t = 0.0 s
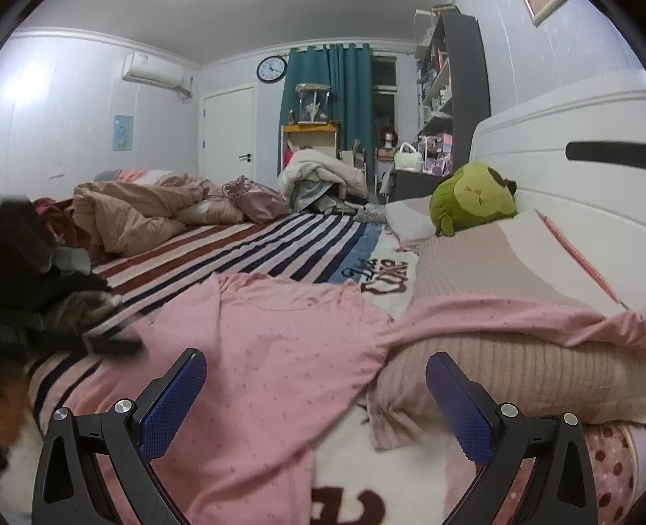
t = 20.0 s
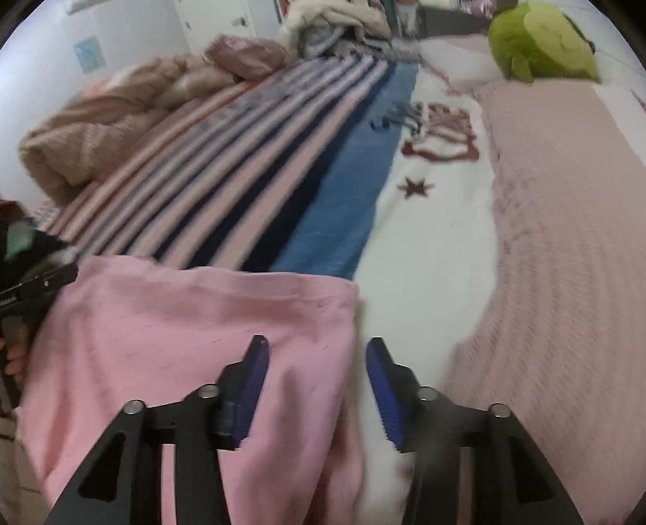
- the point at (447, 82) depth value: 48 centimetres
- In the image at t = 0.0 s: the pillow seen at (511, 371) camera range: 19 centimetres
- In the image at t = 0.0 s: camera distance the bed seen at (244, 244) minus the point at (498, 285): 54 centimetres
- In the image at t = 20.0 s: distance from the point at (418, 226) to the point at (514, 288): 10 centimetres
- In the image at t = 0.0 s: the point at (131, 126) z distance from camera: 209 centimetres
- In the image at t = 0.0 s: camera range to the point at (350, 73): 255 centimetres
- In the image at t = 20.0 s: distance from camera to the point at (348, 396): 13 centimetres
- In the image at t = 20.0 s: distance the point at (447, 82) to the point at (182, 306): 71 centimetres
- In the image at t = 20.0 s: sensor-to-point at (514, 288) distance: 13 centimetres
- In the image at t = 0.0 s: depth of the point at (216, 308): 43 centimetres
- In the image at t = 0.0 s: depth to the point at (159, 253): 75 centimetres
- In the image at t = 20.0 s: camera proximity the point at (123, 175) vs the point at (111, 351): the point at (111, 351)
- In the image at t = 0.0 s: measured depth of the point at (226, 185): 117 centimetres
